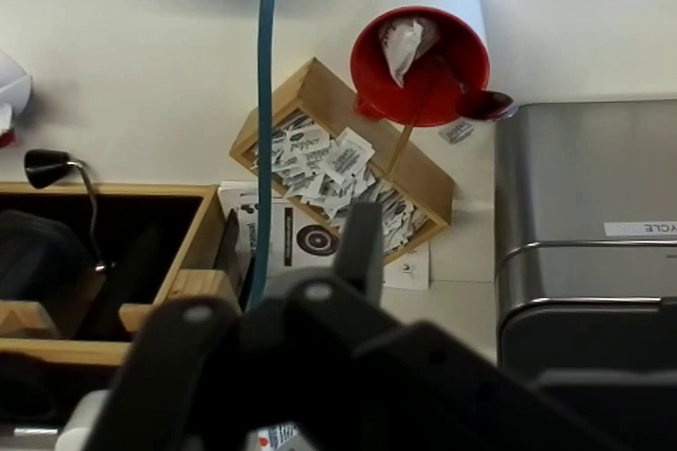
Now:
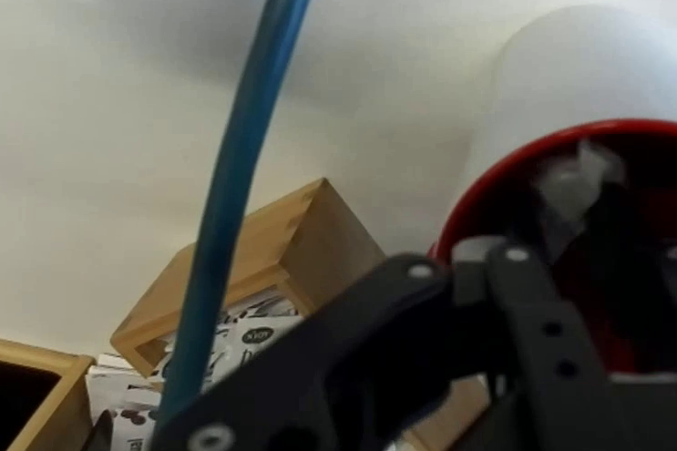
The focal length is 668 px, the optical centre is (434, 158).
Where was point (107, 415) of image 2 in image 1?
[233, 211]
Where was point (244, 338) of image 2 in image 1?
[291, 139]
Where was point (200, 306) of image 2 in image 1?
[263, 98]
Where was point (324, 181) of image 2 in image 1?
[314, 59]
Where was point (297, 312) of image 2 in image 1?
[312, 122]
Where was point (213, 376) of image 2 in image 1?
[280, 162]
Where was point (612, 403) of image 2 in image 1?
on the gripper
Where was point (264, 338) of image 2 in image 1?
[300, 137]
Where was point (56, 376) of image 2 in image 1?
[201, 197]
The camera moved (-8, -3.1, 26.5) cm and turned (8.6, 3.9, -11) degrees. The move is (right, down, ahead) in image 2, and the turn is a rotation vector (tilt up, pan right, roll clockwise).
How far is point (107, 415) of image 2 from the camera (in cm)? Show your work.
In image 1: (233, 211)
Lens distortion: small
With the camera's turn undone = (233, 211) rotated by (-8.6, -3.9, 11) degrees = (161, 270)
Parallax in y = 270 - 415 = -145 px
Pixels from centre = 270 - 158 = 112 px
Depth = (focal length * move down - pixels from centre * move ahead) / parallax = (668 * (-3.1) - 112 * 26.5) / (-145) = (-2070.8 - 2968) / (-145) = -5038.8 / (-145) = 34.8 cm
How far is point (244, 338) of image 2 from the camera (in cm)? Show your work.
In image 1: (291, 139)
Lens distortion: small
With the camera's turn undone = (291, 139) rotated by (-8.6, -3.9, 11) degrees = (239, 208)
Parallax in y = 208 - 338 = -130 px
Pixels from centre = 208 - 158 = 50 px
Depth = (focal length * move down - pixels from centre * move ahead) / parallax = (668 * (-3.1) - 50 * 26.5) / (-130) = (-2070.8 - 1325) / (-130) = -3395.8 / (-130) = 26.1 cm
